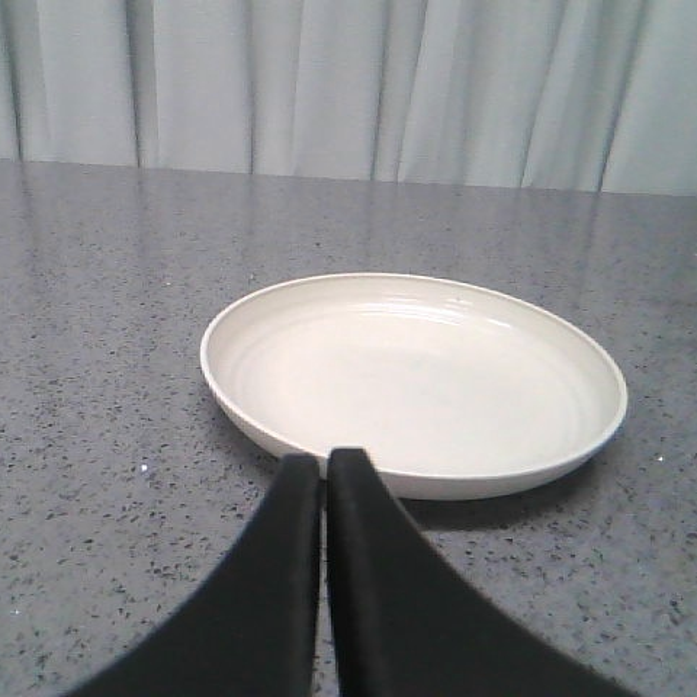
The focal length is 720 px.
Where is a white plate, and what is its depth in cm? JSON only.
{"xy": [472, 395], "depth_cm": 35.0}
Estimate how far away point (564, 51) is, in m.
0.70
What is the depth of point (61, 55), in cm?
71.5
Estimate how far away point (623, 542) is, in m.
0.27
